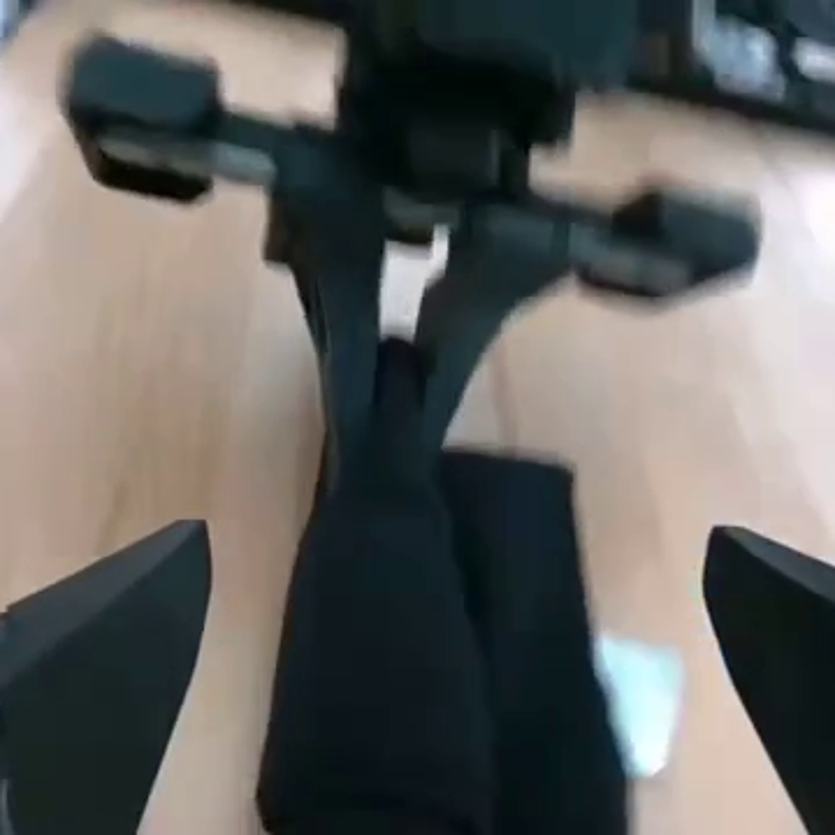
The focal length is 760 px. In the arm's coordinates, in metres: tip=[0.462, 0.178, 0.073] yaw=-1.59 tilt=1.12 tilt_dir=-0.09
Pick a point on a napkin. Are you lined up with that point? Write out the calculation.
Napkin: pixel (414, 627)
Where the gripper would land, going straight down: (401, 709)
Error right in the picture ≈ 0.003 m
Error up in the picture ≈ 0.018 m
Picture right, in the arm's axes = (cos(yaw), sin(yaw)) = (cos(-1.59), sin(-1.59)) = (-0.019, -1.000)
Picture up, in the arm's axes = (-sin(yaw), cos(yaw)) = (1.000, -0.019)
Move = error right · picture right + error up · picture up = 0.003 · (-0.019, -1.000) + 0.018 · (1.000, -0.019) = (0.018, -0.003) m
Target = tip + move = (0.462, 0.178) + (0.018, -0.003) = (0.480, 0.175) m
Length of the move = √(0.018² + (-0.003)²) = 0.018 m
Lined up (within 0.02 m)? 0.018 < 0.02, so yes
